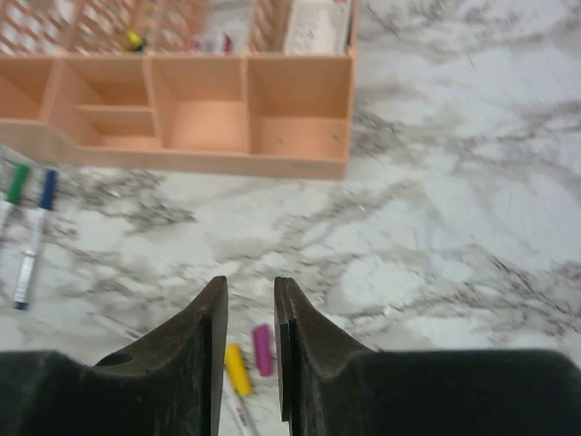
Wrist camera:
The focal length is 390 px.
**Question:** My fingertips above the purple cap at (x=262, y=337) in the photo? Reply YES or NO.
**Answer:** YES

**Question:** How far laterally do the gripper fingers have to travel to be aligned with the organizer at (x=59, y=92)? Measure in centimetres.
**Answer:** 16.5 cm to the left

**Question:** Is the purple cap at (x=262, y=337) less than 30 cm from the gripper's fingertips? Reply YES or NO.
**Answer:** YES

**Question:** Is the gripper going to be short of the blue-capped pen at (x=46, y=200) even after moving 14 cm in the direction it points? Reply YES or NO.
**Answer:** YES

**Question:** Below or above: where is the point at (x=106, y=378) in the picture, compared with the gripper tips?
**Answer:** below

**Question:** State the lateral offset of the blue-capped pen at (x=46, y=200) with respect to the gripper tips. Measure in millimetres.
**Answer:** 213 mm to the left

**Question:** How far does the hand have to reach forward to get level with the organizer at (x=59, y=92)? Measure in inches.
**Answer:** 8.6 in

